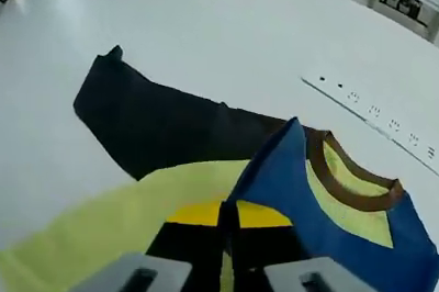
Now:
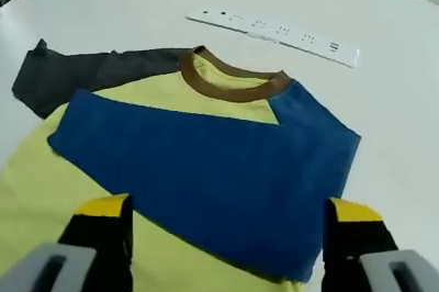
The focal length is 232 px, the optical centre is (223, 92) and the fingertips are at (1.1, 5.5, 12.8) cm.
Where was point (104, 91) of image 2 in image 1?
[224, 164]
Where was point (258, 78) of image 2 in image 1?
[380, 185]
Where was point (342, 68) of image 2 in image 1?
[436, 178]
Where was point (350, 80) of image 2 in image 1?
out of view
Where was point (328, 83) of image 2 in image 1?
[425, 193]
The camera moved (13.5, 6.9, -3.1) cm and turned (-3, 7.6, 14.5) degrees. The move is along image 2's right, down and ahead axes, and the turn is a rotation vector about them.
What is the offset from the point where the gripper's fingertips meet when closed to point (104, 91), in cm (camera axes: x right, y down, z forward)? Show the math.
Match in image 1: (224, 164)
Lens distortion: too large to triangulate
Estimated depth ≈ 27.0 cm
Right of the camera ≈ -15.2 cm
Down from the camera ≈ -0.1 cm
From the fingertips = (right, down, depth) - fingertips = (-15.2, -0.1, 27.0) - (1.1, 5.5, 12.8) = (-16.3, -5.6, 14.2) cm
Would closing now pinch that exact spot? no
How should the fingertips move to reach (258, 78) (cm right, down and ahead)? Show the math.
Match in image 1: (380, 185)
Lens distortion: too large to triangulate
Estimated depth ≈ 27.2 cm
Right of the camera = (x - centre x) * depth / focal length = (258 - 223) * 27.2 / 232 = 4.1 cm
Down from the camera = (y - centre y) * depth / focal length = (78 - 92) * 27.2 / 232 = -1.6 cm
From the fingertips = (right, down, depth) - fingertips = (4.1, -1.6, 27.2) - (1.1, 5.5, 12.8) = (3.0, -7.1, 14.4) cm
Would closing now pinch that exact spot? no
